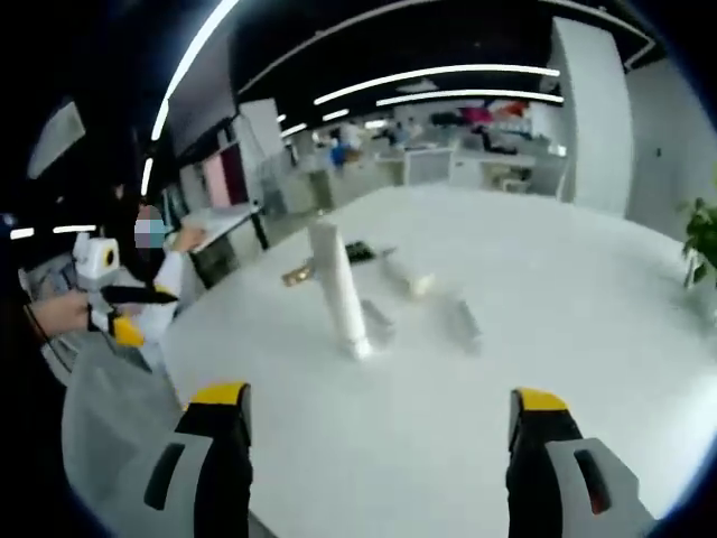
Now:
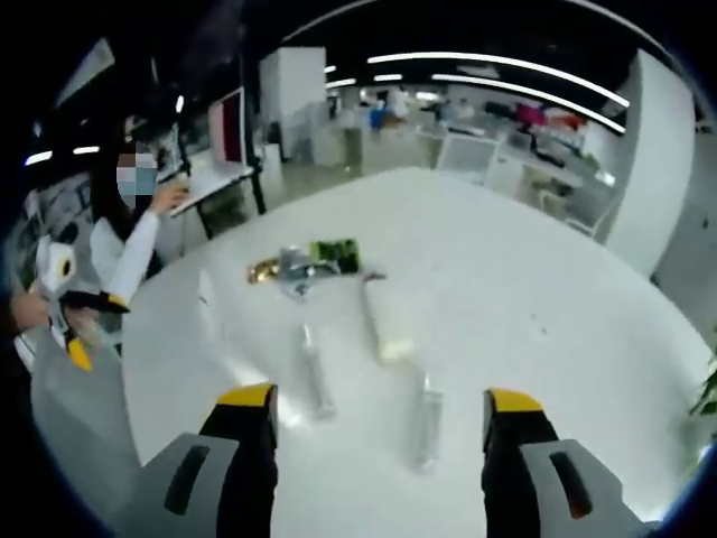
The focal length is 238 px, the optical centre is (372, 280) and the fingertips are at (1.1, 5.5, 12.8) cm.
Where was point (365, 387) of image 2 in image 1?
[409, 316]
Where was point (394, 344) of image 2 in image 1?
[422, 280]
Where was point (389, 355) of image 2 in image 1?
[419, 291]
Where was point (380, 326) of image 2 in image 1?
[406, 274]
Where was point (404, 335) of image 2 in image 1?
[427, 273]
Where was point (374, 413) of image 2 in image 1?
[423, 327]
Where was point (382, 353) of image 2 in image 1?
[414, 290]
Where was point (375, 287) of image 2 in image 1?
[393, 256]
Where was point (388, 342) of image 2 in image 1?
[416, 280]
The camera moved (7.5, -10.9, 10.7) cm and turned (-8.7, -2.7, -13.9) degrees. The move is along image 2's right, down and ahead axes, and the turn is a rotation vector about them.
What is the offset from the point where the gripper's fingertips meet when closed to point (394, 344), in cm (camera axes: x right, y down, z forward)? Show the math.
Match in image 1: (422, 280)
Lens distortion: small
With the camera's turn undone = (422, 280) rotated by (8.7, 2.7, 13.9) degrees = (437, 257)
Parallax in y = 257 - 344 = -87 px
Pixels from centre = 257 - 280 = -23 px
Depth = (focal length × move down - pixels from centre × move ahead) / parallax = (238 × (-10.9) - (-23) × 10.7) / (-87) = (-2594.2 - (-246.1)) / (-87) = -2348.1 / (-87) = 27.0 cm
Right of the camera ≈ 2.7 cm
Down from the camera ≈ 7.5 cm
From the fingertips = (right, down, depth) - fingertips = (2.7, 7.5, 27.0) - (1.1, 5.5, 12.8) = (1.6, 2.0, 14.2) cm
Would the fingertips close on that exact spot? no
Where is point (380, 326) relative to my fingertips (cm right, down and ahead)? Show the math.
Match in image 1: (406, 274)
Lens distortion: small
With the camera's turn undone = (406, 274) rotated by (8.7, 2.7, 13.9) degrees = (423, 248)
Parallax in y = 248 - 326 = -78 px
Pixels from centre = 248 - 280 = -32 px
Depth = (focal length × move down - pixels from centre × move ahead) / parallax = (238 × (-10.9) - (-32) × 10.7) / (-78) = (-2594.2 - (-342.4)) / (-78) = -2251.8 / (-78) = 28.9 cm
Right of the camera = (x - centre x) × depth / focal length = (380 - 372) × 28.9 / 238 = 1.0 cm
Down from the camera = (y - centre y) × depth / focal length = (326 - 280) × 28.9 / 238 = 5.6 cm
From the fingertips = (right, down, depth) - fingertips = (1.0, 5.6, 28.9) - (1.1, 5.5, 12.8) = (-0.1, 0.1, 16.1) cm
Would the fingertips close on that exact spot? no
